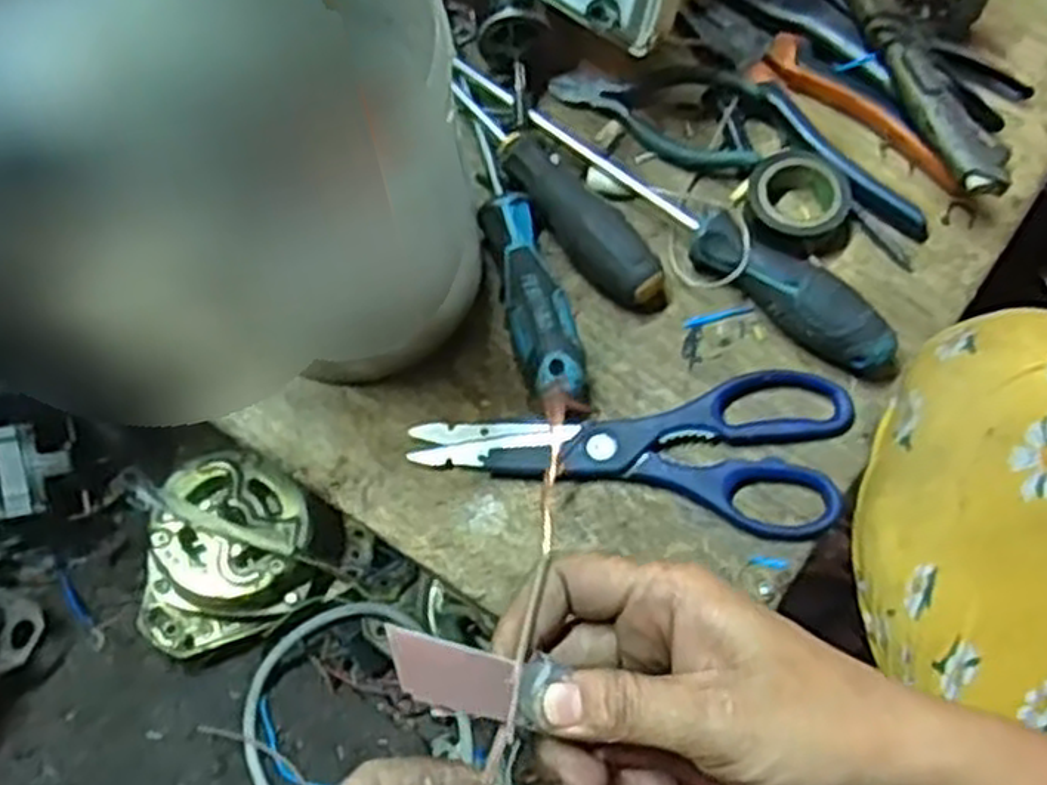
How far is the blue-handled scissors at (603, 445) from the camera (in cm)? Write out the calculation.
Edge pixels: (408, 434), (840, 487)
Actual size across the view ≈ 21.2 cm
Apparent size = √((840 - 408)² + (487 - 434)²) = 435 px
Focal length ≈ 1040 px
Distance from the camera = focal length × actual size / apparent size = 1040 × 21.2 / 435 = 50.7 cm
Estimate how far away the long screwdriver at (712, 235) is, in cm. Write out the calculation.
Edge pixels: (468, 64), (889, 378)
Actual size across the view ≈ 26.6 cm
Apparent size = √((889 - 468)² + (378 - 64)²) = 525 px
Distance from the camera = focal length × actual size / apparent size = 1040 × 26.6 / 525 = 52.7 cm
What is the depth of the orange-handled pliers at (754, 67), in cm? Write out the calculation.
Edge pixels: (693, 0), (910, 212)
Actual size across the view ≈ 16.2 cm
Apparent size = √((910 - 693)² + (212 - 0)²) = 303 px
Distance from the camera = focal length × actual size / apparent size = 1040 × 16.2 / 303 = 55.6 cm
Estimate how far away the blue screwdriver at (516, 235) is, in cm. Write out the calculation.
Edge pixels: (468, 89), (565, 425)
Actual size across the view ≈ 17.5 cm
Apparent size = √((565 - 468)² + (425 - 89)²) = 350 px
Distance from the camera = focal length × actual size / apparent size = 1040 × 17.5 / 350 = 52.0 cm
